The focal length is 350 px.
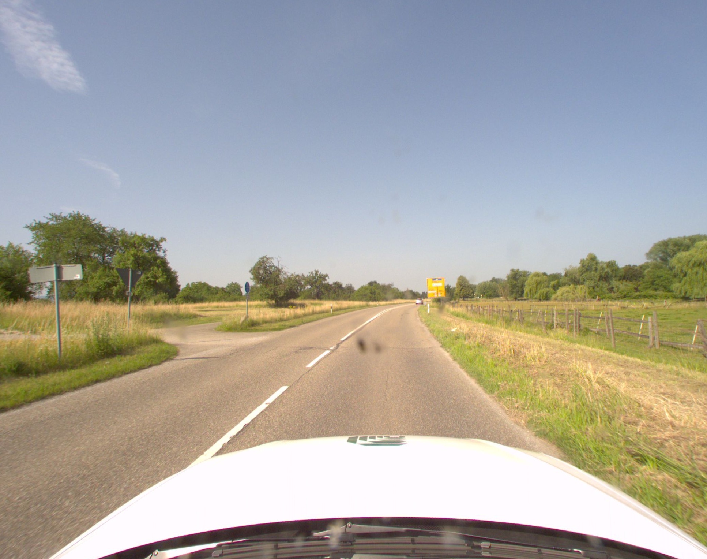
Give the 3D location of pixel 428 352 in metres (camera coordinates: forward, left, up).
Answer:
(10.50, -2.28, -2.18)

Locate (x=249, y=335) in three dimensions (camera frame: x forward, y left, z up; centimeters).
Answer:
(1645, 473, -256)

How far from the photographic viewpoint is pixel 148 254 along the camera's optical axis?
1505 inches

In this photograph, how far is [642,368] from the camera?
26.1ft

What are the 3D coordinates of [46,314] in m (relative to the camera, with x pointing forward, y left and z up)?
(20.03, 16.56, -1.94)

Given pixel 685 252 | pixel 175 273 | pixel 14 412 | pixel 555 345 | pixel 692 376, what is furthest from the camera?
pixel 685 252

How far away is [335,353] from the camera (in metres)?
10.2

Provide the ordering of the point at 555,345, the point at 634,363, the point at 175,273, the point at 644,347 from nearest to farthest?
1. the point at 634,363
2. the point at 555,345
3. the point at 644,347
4. the point at 175,273

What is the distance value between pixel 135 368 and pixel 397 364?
19.3 feet

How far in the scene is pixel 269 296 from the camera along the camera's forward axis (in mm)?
47720

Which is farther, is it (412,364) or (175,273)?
(175,273)

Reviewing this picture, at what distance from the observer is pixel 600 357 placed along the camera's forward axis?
31.2ft

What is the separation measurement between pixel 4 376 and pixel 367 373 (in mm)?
6876

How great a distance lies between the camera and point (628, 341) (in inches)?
613

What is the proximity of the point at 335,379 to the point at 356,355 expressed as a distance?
2979mm

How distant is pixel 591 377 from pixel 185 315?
26242 millimetres

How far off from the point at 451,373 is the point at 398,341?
6272 mm

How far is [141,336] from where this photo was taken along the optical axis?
11783 mm

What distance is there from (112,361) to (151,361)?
0.78 meters

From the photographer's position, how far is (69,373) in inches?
281

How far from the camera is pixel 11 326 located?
19511 millimetres

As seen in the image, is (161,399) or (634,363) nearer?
(161,399)

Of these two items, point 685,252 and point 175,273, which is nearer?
point 175,273
